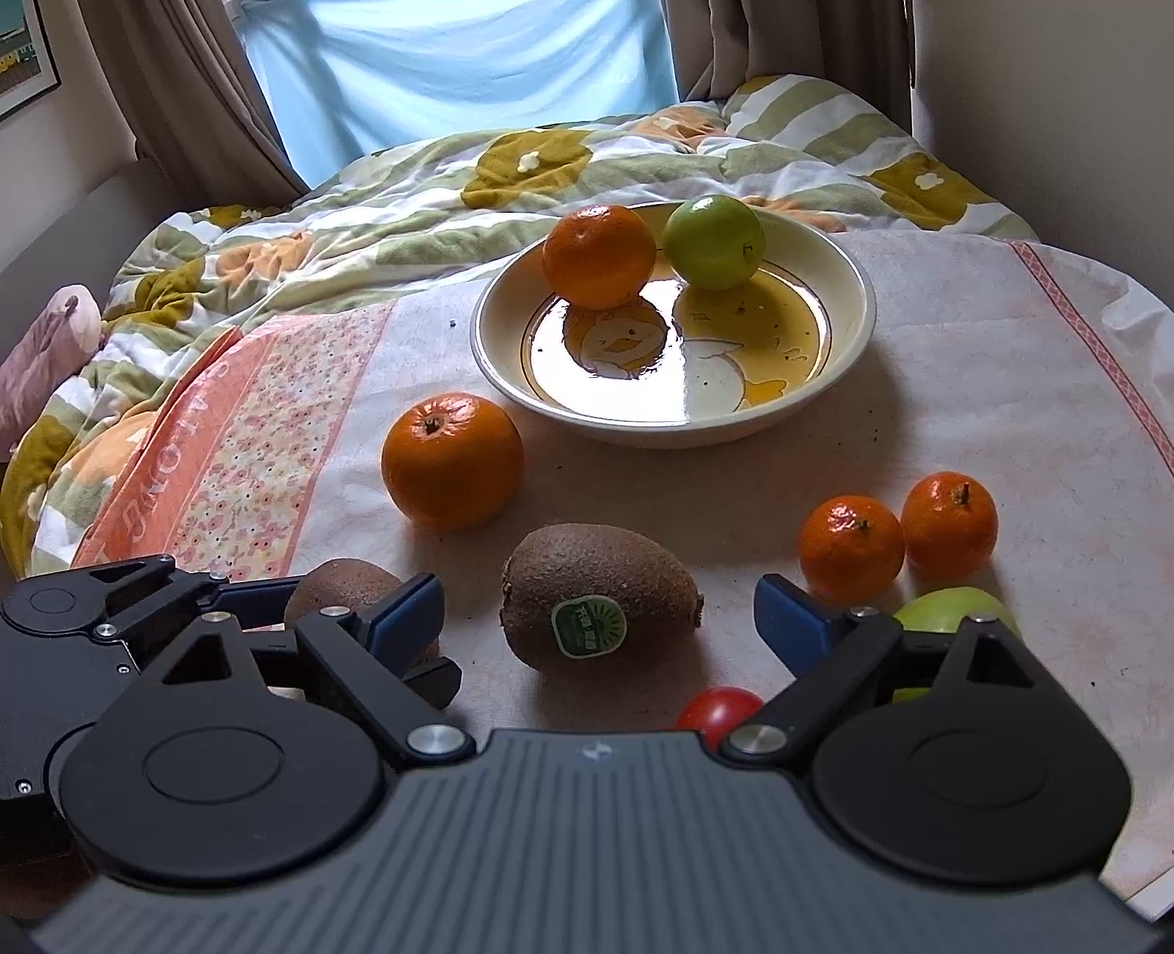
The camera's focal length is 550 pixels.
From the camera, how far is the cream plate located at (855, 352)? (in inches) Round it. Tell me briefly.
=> Relative to the camera, the cream plate located at (855, 352) sits at a depth of 8in.
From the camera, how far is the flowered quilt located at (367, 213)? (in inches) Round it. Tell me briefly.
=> Relative to the camera, the flowered quilt located at (367, 213) sits at a depth of 37in.
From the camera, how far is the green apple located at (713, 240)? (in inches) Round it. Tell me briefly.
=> Relative to the camera, the green apple located at (713, 240) sits at a depth of 10in.
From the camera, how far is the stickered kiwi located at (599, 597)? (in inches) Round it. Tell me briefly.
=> Relative to the camera, the stickered kiwi located at (599, 597) sits at a depth of 6in.
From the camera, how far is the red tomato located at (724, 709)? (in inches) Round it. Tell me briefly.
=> Relative to the camera, the red tomato located at (724, 709) sits at a depth of 5in.
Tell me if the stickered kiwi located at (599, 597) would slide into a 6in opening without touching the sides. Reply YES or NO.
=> YES
